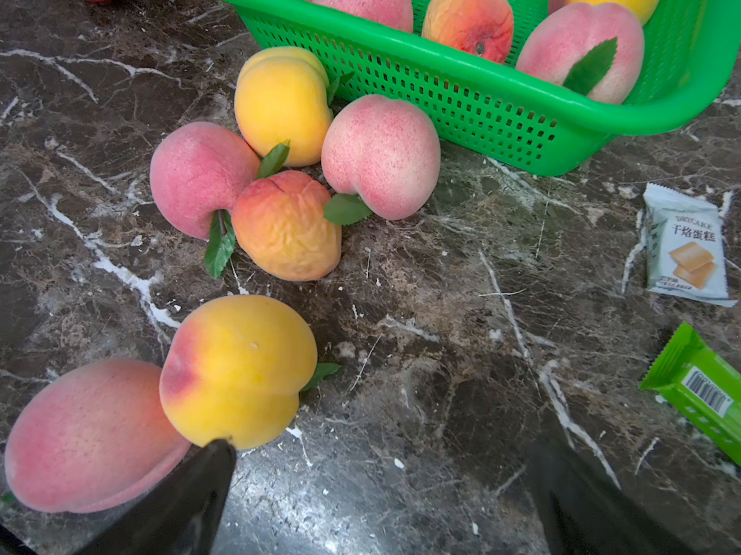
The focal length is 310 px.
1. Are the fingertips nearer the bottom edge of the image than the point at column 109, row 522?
no
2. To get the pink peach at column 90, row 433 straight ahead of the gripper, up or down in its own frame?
down
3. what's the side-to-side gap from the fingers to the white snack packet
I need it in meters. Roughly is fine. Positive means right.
+0.21
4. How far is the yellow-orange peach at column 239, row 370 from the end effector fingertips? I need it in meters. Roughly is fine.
0.09
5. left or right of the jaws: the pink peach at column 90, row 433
left
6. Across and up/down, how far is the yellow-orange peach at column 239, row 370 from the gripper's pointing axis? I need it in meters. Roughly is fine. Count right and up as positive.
[-0.07, -0.02]
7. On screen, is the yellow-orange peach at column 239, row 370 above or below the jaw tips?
above
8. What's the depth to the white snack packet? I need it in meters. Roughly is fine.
0.22
